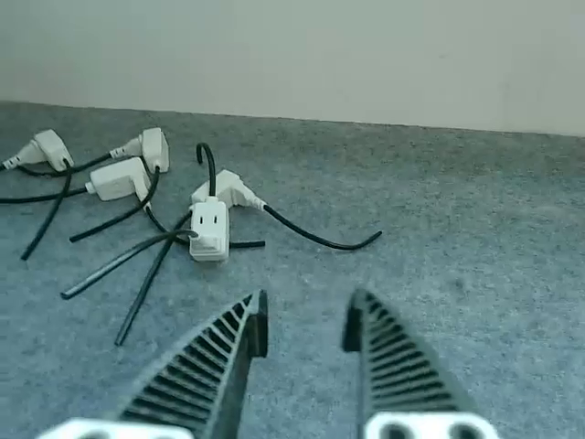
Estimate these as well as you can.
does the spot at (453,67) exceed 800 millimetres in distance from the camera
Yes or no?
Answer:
No.
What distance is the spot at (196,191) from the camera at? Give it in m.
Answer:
0.365 metres.
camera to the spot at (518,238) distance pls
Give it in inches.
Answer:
14.0 inches.
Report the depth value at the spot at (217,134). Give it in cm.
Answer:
46.3 centimetres.
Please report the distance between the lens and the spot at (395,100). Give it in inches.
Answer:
19.6 inches.
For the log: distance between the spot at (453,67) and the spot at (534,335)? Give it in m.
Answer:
0.306 metres.
